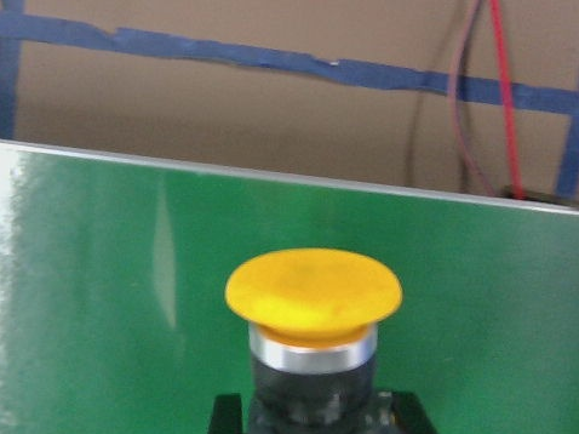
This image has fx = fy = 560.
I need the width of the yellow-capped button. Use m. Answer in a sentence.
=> I'd say 0.043 m.
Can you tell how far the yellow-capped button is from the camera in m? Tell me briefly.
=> 0.135 m, roughly.
